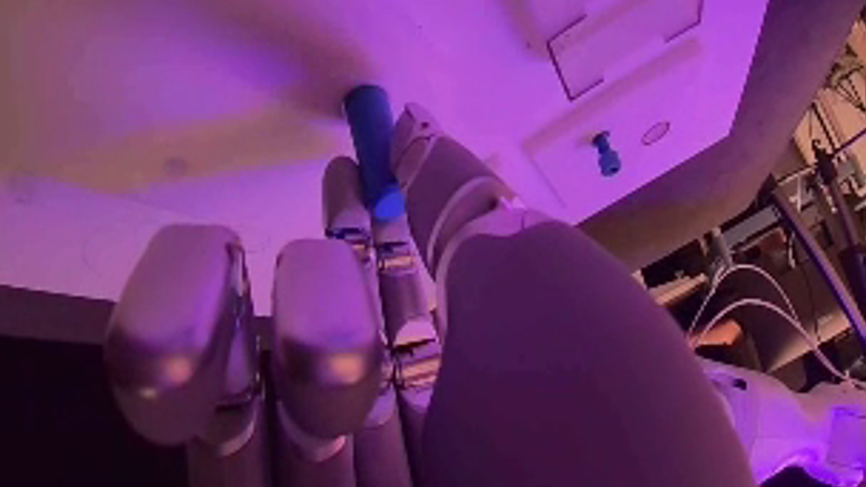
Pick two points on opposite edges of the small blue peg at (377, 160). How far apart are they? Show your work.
True size ≈ 4.3 cm
Opposite edges: (361, 85), (389, 213)
Size in the image = sqrt((389 - 361)^2 + (213 - 85)^2) = 131 px
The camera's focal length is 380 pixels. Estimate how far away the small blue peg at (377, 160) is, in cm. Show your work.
Distance from the camera = focal length * true size / size in the image = 380 * 4.3 / 131 = 12.5 cm
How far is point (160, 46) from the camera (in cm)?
8.4
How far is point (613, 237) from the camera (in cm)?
45.5
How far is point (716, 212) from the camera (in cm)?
56.4
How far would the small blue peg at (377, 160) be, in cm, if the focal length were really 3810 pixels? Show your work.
Distance from the camera = focal length * true size / size in the image = 3810 * 4.3 / 131 = 125.1 cm
